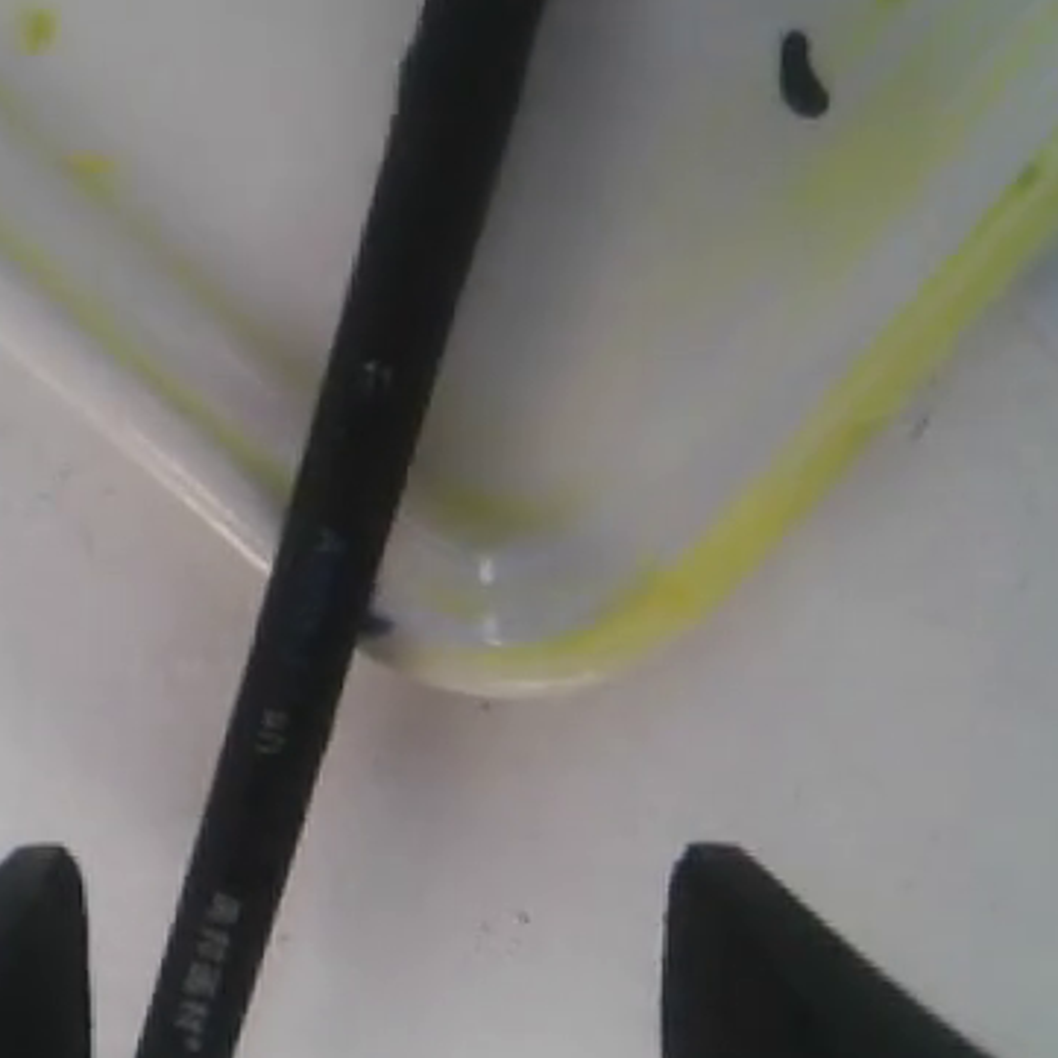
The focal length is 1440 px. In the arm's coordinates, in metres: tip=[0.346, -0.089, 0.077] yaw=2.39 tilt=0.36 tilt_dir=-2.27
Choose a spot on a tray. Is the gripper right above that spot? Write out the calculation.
Tray: pixel (807, 139)
Spot straight below the gripper: (379, 824)
Gap right in the image ≈ 0.052 m
Gap up in the image ≈ 0.082 m
Image right, in the arm's axes = (cos(yaw), sin(yaw)) = (cos(2.39), sin(2.39)) = (-0.731, 0.683)
Image up, in the arm's axes = (-sin(yaw), cos(yaw)) = (-0.683, -0.731)
Move = gap right · image right + gap up · image up = 0.052 · (-0.731, 0.683) + 0.082 · (-0.683, -0.731) = (-0.094, -0.024) m
New position = tip + move = (0.346, -0.089) + (-0.094, -0.024) = (0.252, -0.113) m
Length of the move = √((-0.094)² + (-0.024)²) = 0.097 m
Lined up (within 0.02 m)? 0.097 ≥ 0.02, so no
